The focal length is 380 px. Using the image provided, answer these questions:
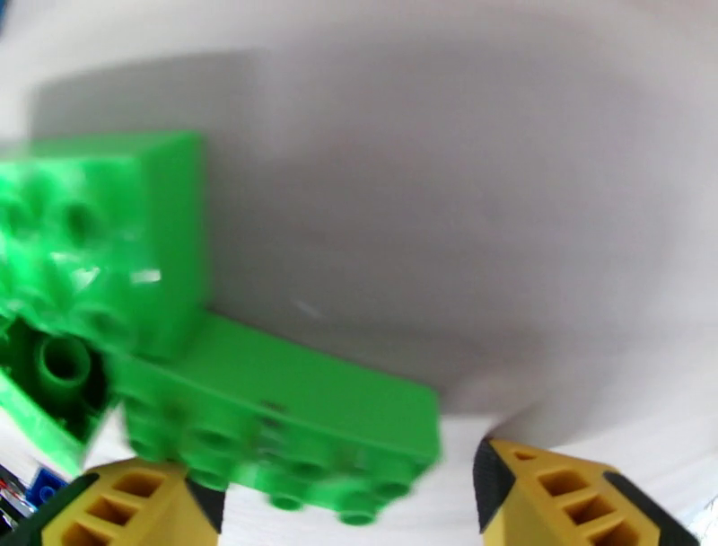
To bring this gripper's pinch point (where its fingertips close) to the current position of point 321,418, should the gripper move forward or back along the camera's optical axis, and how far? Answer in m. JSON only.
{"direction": "back", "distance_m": 0.032}

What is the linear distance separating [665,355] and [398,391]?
73 mm

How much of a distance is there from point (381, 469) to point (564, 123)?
64 millimetres

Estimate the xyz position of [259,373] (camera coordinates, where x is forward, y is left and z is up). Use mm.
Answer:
(61, 16, -16)

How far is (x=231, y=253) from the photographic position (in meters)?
0.062

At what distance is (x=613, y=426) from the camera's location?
0.279ft

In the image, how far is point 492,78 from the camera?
4.5 cm

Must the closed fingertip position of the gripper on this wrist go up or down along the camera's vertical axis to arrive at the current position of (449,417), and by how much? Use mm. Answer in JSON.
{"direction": "up", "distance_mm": 17}

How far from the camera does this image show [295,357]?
68mm

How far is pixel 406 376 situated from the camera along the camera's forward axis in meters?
0.075

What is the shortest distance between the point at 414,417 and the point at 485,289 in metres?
0.027

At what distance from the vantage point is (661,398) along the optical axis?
0.080m

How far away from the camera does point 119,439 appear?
100 mm

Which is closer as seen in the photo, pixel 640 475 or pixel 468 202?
pixel 468 202

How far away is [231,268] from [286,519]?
0.353 feet

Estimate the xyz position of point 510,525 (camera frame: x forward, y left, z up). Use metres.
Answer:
(0.065, -0.035, -0.056)

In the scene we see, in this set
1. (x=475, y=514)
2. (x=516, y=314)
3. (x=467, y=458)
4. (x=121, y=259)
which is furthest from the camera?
(x=475, y=514)

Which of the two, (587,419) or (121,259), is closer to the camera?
(121,259)

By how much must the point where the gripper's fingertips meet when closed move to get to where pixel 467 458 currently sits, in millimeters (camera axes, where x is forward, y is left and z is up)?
(0, -28, 0)

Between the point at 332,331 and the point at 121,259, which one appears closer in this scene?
the point at 121,259

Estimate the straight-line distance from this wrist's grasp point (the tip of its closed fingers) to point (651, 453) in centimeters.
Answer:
11.6

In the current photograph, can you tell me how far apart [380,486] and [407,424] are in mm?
13

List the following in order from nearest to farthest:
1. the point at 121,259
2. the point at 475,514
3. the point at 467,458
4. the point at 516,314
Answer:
the point at 121,259 → the point at 516,314 → the point at 467,458 → the point at 475,514

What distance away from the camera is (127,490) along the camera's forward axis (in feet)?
0.206

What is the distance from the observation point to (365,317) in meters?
0.067

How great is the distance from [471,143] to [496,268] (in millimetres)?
22

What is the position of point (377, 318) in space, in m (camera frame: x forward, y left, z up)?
(0.067, -0.004, -0.007)
